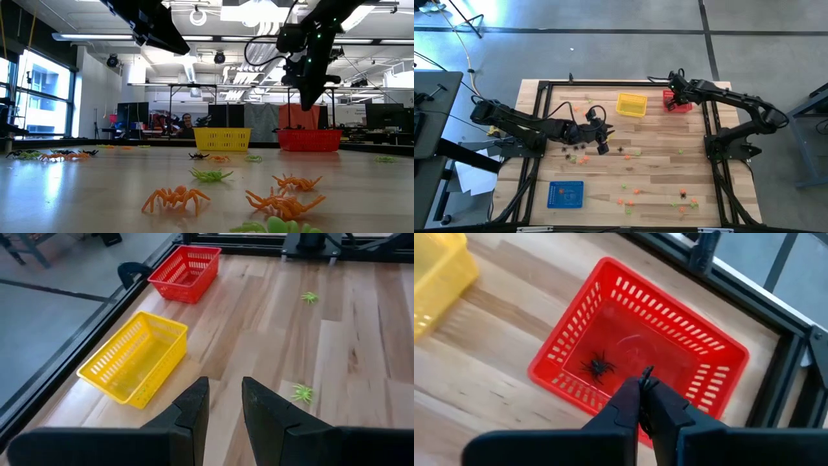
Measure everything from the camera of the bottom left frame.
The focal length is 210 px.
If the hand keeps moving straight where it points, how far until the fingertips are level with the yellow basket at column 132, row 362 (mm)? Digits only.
253
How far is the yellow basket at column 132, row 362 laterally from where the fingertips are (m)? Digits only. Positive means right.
-0.148
